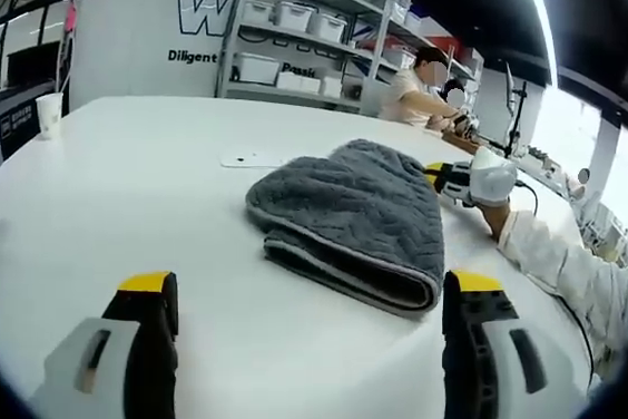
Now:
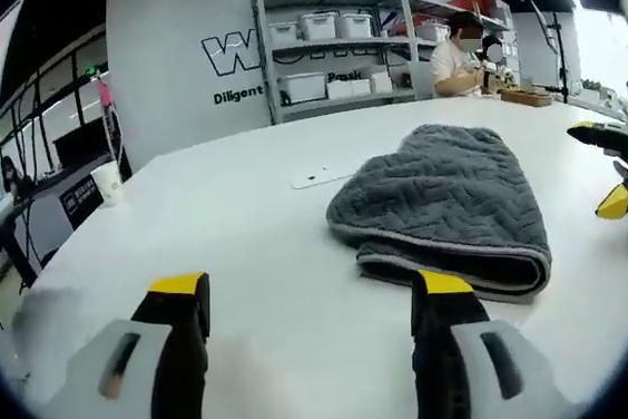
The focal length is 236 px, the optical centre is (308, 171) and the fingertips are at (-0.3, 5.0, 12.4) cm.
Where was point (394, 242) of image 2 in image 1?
[301, 236]
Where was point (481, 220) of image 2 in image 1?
[384, 237]
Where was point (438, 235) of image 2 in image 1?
[340, 239]
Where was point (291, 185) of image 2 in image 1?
[220, 161]
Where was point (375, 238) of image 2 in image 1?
[284, 228]
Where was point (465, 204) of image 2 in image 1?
[374, 220]
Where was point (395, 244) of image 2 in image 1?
[302, 238]
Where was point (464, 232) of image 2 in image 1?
[365, 243]
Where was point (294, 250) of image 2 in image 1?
[211, 222]
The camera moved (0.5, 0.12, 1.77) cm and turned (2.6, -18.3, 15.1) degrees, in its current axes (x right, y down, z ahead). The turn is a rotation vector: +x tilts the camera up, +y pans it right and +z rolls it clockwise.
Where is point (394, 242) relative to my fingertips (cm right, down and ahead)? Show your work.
Same point in image 1: (301, 236)
Lens distortion: small
Corrected for the turn = (301, 236) rotated by (-2.6, 18.3, -15.1) degrees = (398, 241)
Shift in x = 398 − 394 = 4 px, too small to triangulate
Depth ≈ 16.4 cm
Right of the camera ≈ 6.5 cm
Down from the camera ≈ 5.3 cm
Offset = (right, down, depth) − fingertips = (6.5, 5.3, 16.4) − (-0.3, 5.0, 12.4) = (6.8, 0.3, 4.0) cm
Would closing now pinch that exact spot? no
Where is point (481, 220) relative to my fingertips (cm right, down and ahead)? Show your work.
Same point in image 1: (384, 237)
Lens distortion: too large to triangulate
Depth ≈ 14.5 cm
Right of the camera ≈ 13.6 cm
Down from the camera ≈ 3.8 cm
Offset = (right, down, depth) − fingertips = (13.6, 3.8, 14.5) − (-0.3, 5.0, 12.4) = (13.9, -1.2, 2.1) cm
Would closing now pinch that exact spot? no
